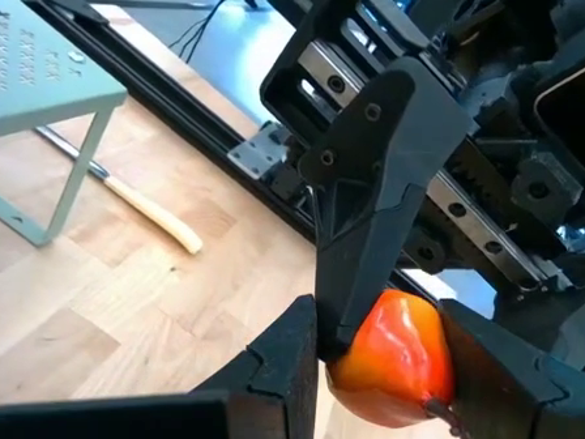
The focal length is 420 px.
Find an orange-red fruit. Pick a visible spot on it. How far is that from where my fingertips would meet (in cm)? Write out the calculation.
Where the fingertips would meet: at (380, 313), depth ≈ 11.0 cm
Orange-red fruit: at (392, 373), depth ≈ 8.8 cm
Forward = object depth - fingertip depth = 8.8 - 11.0 = -2.2 cm
Right of the fingertips ≈ 0.0 cm
Down from the fingertips ≈ 0.9 cm
Straight-line distance = √(forward² + right² + down²) = √((-2.2)² + 0.0² + 0.9²) = 2.4 cm
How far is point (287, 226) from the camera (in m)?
0.567
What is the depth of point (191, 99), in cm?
58.3
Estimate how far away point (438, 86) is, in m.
0.120
